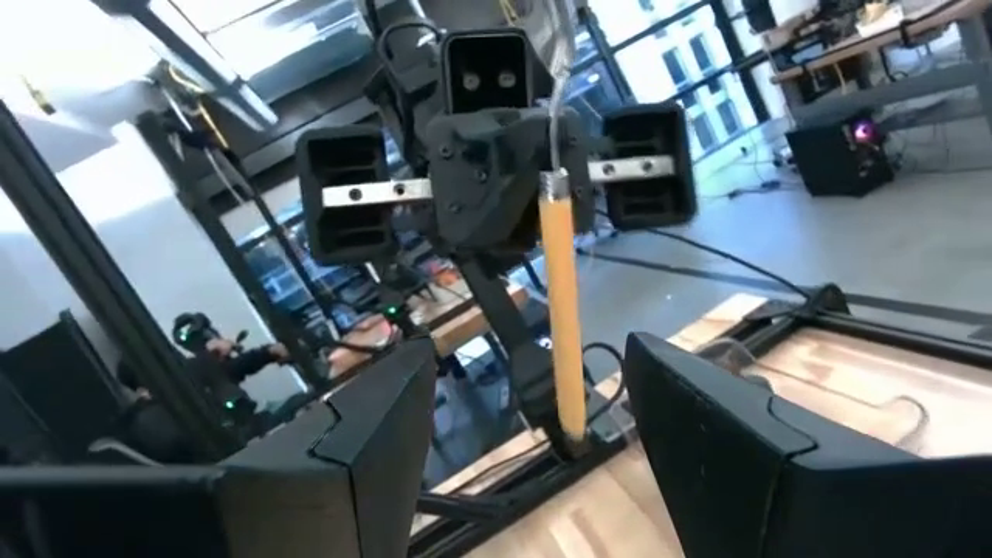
Question: What lateral offset do the fingertips have to make up to be aligned with the tan stick seen at column 561, row 316?
Answer: right by 1.4 centimetres

Question: How far ahead, along the approach direction, is the tan stick seen at column 561, row 316 from the gripper fingers?
[a] 3.6 centimetres [b] 6.7 centimetres
Answer: b

